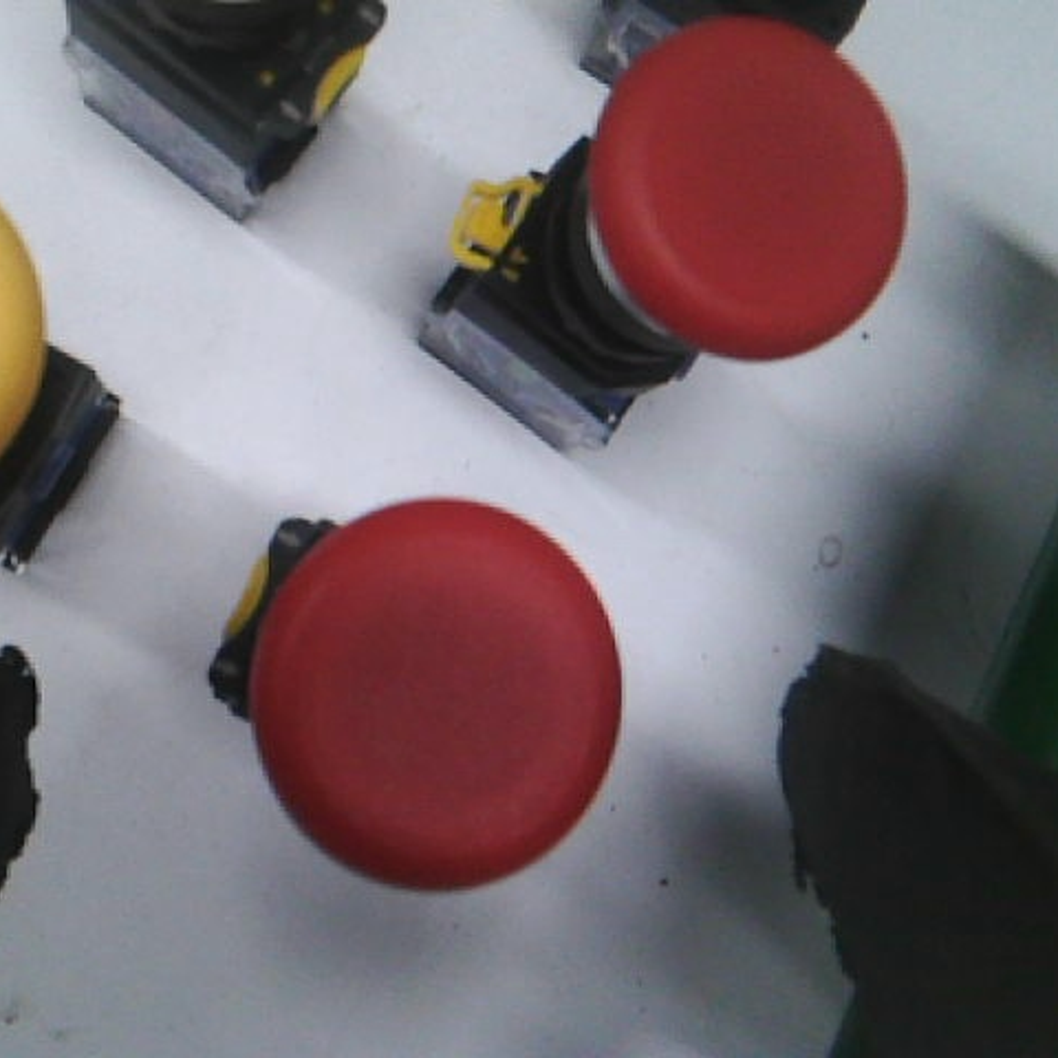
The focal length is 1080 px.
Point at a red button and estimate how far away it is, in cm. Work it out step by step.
Position in the image: (435, 666)
Endpoints: (436, 501), (436, 887)
Size in pixels = 887 − 501 = 386 px
Physical size ≈ 3.8 cm
Distance from the camera = focal length × physical size / size in pixels = 1080 × 3.8 / 386 = 10.6 cm
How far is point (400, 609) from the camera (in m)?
0.107
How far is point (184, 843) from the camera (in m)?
0.170
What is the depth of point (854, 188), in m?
0.122
